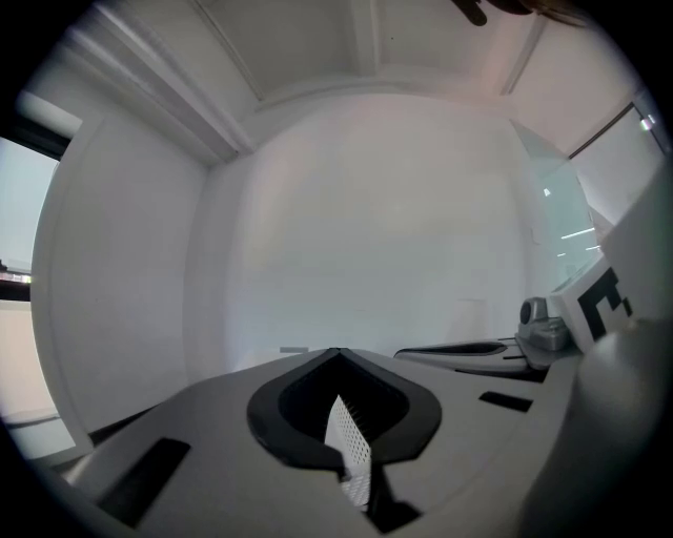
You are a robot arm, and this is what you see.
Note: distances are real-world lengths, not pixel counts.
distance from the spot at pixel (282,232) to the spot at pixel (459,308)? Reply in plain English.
Straight-line distance, the spot at pixel (282,232) to the spot at pixel (459,308): 799 millimeters.
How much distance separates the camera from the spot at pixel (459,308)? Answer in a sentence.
Along the camera's viewing axis, the spot at pixel (459,308) is 401 millimeters out.
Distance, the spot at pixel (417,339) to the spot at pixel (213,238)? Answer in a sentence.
Measured point to point, the spot at pixel (417,339) and the spot at pixel (213,238) are 1279 millimeters apart.
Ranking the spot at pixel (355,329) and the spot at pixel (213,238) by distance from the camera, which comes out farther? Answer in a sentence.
As for the spot at pixel (355,329) and the spot at pixel (213,238), the farther away is the spot at pixel (213,238).
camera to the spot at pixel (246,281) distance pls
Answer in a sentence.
From the viewpoint of this photo, the spot at pixel (246,281) is 788 millimeters away.
